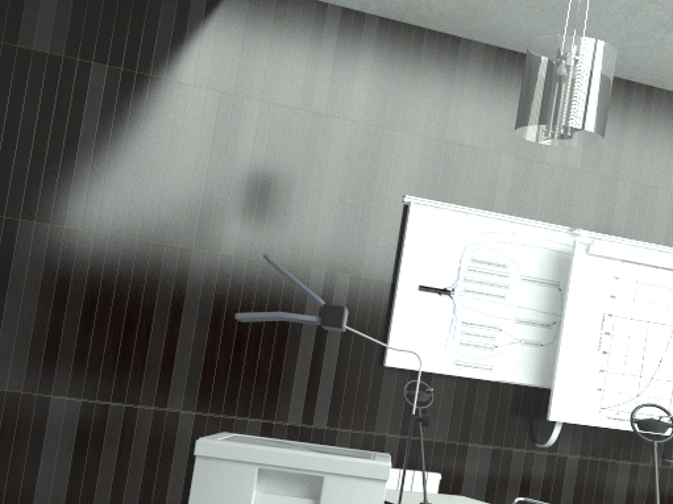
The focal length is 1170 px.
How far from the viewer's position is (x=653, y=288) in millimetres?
7130

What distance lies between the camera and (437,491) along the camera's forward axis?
679 centimetres

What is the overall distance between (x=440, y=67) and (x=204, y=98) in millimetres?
1452

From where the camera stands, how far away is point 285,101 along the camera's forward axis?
6.60 meters

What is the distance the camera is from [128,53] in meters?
6.31

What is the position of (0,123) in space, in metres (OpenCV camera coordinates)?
(-1.71, -0.65, 6.02)

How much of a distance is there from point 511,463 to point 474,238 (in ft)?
4.51

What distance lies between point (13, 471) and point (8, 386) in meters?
0.44

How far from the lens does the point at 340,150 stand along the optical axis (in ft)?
22.0

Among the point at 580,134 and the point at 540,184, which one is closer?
the point at 580,134

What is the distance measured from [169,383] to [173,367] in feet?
0.29

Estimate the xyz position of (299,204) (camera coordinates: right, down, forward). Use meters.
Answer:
(-0.21, -0.26, 6.57)

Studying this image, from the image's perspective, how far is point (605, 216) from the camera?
7.30 metres

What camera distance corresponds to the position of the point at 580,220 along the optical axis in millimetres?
7235

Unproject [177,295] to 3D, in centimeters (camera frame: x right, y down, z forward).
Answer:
(-86, 24, 628)

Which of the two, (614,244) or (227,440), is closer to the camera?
(227,440)

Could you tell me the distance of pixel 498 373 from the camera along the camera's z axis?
6919 mm

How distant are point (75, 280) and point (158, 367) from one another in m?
0.63

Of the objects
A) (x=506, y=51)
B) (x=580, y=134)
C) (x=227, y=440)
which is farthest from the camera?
(x=506, y=51)

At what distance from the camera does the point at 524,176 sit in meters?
7.11

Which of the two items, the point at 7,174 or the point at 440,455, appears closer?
the point at 7,174

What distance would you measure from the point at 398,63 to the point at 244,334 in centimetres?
183

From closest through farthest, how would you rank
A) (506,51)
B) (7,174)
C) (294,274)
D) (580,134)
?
(580,134)
(7,174)
(294,274)
(506,51)
